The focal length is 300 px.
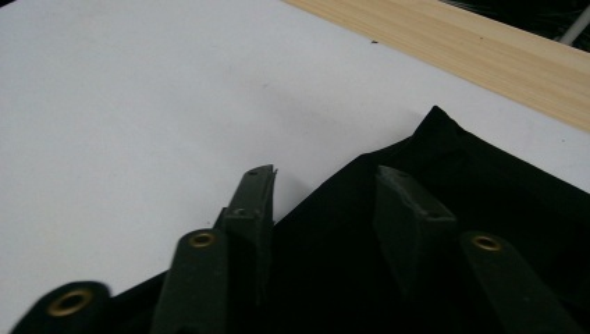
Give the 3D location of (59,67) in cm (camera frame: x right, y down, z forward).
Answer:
(-12.6, -5.3, 16.1)

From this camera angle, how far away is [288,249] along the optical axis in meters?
0.092

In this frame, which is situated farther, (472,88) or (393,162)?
(472,88)

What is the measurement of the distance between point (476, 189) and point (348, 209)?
44 mm

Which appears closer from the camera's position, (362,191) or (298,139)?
(362,191)

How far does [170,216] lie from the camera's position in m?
0.115

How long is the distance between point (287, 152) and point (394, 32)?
132mm

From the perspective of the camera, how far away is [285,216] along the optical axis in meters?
0.098

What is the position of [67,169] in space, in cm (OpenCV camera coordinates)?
(-9.6, 0.1, 12.7)

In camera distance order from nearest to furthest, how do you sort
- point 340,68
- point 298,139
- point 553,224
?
point 553,224, point 298,139, point 340,68

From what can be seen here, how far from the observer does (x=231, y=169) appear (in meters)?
0.125

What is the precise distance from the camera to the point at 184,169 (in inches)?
4.96

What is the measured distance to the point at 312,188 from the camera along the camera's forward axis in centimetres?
11.6

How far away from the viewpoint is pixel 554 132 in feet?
0.430

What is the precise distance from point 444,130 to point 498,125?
38 millimetres

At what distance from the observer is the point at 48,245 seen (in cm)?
11.0

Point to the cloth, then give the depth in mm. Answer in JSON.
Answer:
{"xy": [433, 139], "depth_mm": 114}

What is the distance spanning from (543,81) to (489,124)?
3.10 inches
